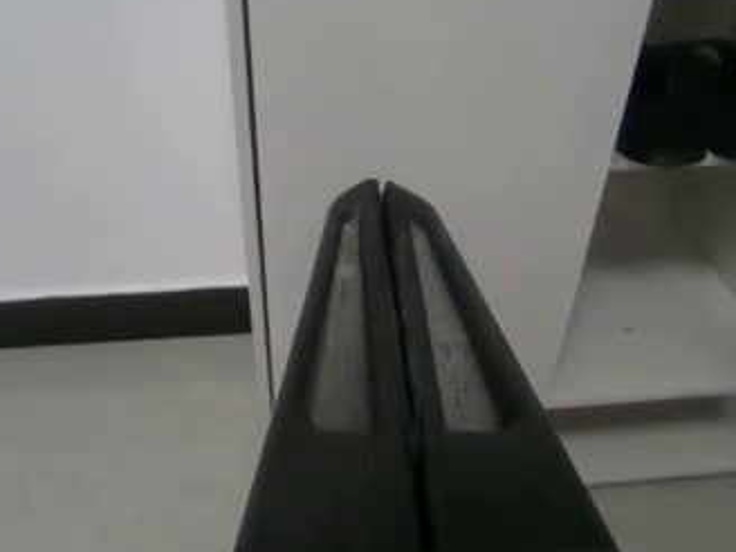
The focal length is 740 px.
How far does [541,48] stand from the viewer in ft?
1.172

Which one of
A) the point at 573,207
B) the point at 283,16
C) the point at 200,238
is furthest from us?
the point at 200,238

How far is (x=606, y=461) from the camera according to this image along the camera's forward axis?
63.0 cm

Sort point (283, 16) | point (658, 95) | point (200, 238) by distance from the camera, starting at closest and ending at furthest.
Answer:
1. point (283, 16)
2. point (658, 95)
3. point (200, 238)

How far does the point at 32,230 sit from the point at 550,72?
0.453 m

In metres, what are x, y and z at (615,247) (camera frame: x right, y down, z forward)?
(0.220, -0.026, 0.664)

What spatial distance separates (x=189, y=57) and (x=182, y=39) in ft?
0.048

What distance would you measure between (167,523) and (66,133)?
31.8cm

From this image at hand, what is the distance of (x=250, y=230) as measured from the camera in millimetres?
393

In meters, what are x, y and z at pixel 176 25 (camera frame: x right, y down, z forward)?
(-0.144, -0.187, 0.526)

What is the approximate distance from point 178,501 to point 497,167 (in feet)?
1.221

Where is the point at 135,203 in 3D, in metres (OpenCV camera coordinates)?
(-0.200, -0.062, 0.608)

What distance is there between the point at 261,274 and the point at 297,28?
14.5 cm

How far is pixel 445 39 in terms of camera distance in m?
0.345

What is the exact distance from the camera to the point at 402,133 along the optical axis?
0.373 meters

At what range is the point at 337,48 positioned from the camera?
1.107ft

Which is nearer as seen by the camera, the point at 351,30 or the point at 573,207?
the point at 351,30

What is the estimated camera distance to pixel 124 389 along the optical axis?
0.646m

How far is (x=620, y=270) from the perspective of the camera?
644 mm

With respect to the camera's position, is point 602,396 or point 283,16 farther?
point 602,396

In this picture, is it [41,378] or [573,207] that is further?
[41,378]

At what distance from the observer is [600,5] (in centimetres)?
34.8

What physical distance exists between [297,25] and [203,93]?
10.02 inches
